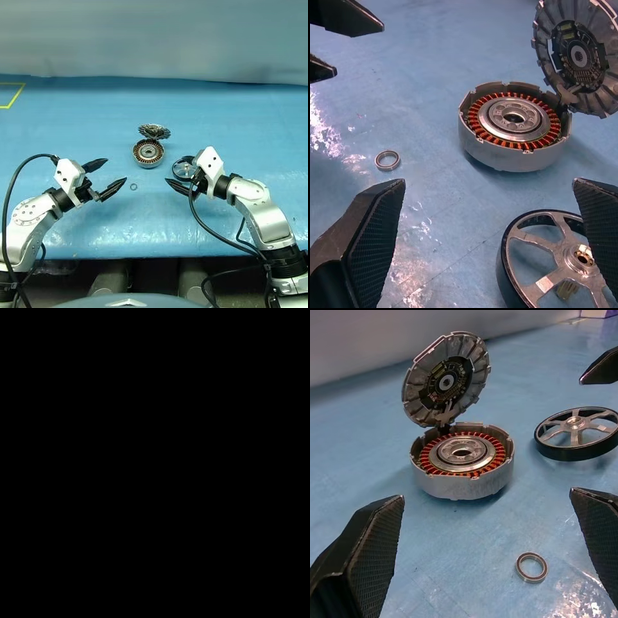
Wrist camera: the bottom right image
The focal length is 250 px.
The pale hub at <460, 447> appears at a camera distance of 9.3 inches.
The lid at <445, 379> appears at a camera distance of 8.8 inches.
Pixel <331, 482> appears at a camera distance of 9.9 inches.
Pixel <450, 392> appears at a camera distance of 9.3 inches.
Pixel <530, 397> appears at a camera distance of 15.4 inches.
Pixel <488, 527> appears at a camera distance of 7.7 inches.
